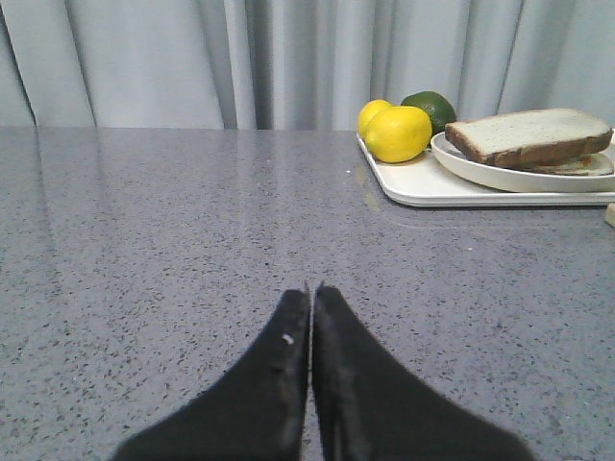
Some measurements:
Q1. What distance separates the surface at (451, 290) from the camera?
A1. 11.5 inches

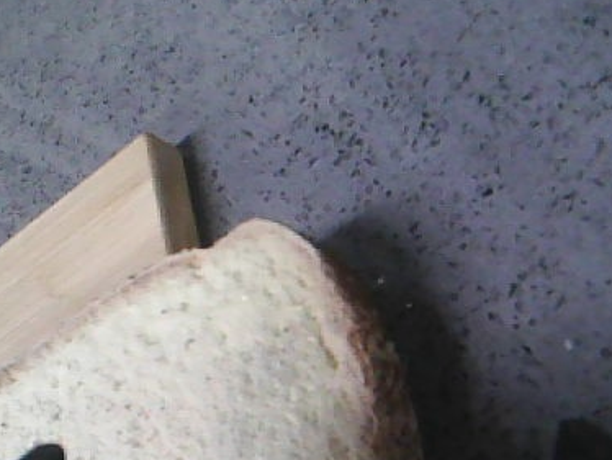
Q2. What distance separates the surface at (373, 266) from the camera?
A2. 8.1 inches

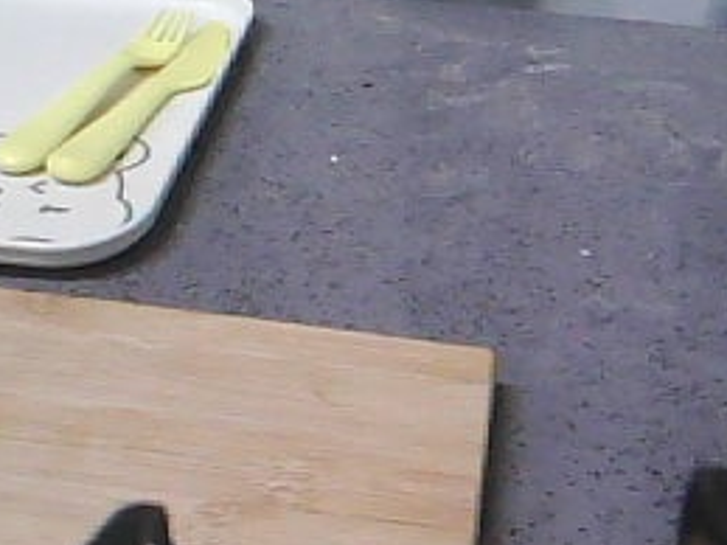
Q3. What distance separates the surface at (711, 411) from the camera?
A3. 17.4 inches

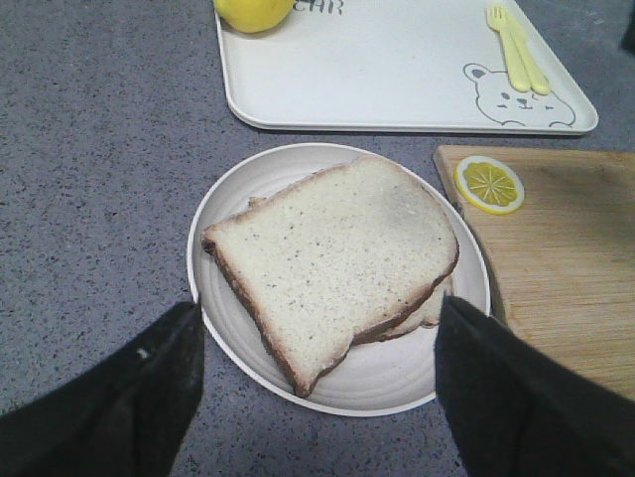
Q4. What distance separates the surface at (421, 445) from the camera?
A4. 11.1 inches

